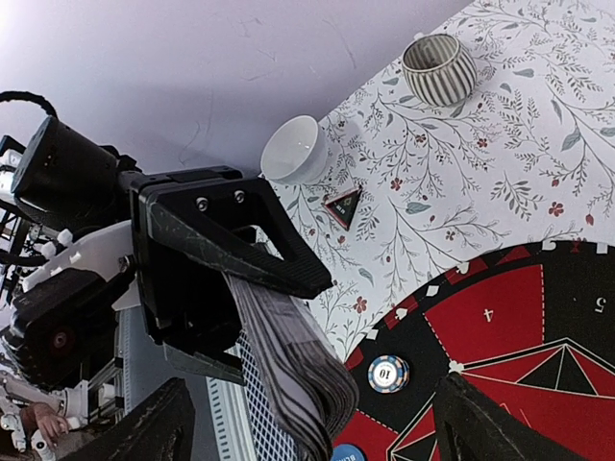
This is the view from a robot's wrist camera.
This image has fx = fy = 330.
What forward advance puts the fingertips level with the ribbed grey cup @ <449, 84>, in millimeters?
Roughly 340 mm.
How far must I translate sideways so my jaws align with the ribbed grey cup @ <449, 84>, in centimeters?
17.7 cm right.
